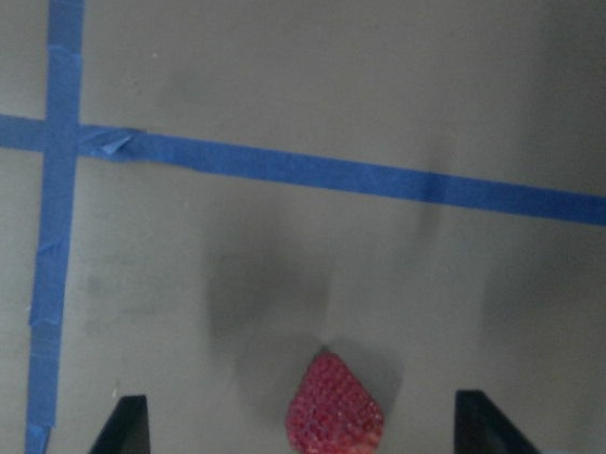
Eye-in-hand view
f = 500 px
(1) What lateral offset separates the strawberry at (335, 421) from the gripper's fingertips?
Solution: right 11 millimeters
